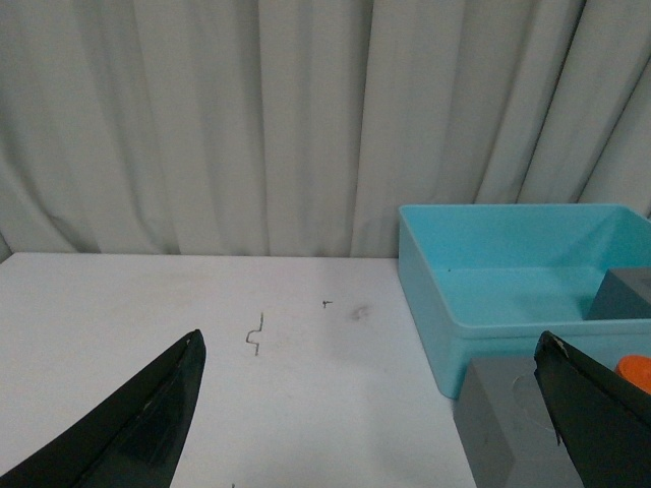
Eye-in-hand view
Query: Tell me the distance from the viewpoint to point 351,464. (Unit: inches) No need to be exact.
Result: Relative to the camera, point 351,464 sits at a depth of 14in.
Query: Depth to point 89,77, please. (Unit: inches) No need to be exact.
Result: Point 89,77 lies at roughly 18in from the camera.
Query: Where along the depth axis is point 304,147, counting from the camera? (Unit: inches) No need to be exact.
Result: The distance between the lens and point 304,147 is 20in.
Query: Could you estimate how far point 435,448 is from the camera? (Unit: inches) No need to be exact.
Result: From where the picture was taken, point 435,448 is about 14in away.
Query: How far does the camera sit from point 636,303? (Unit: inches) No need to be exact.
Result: From where the picture was taken, point 636,303 is about 16in away.
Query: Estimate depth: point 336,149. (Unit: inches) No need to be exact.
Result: Along the camera's viewing axis, point 336,149 is 20in out.
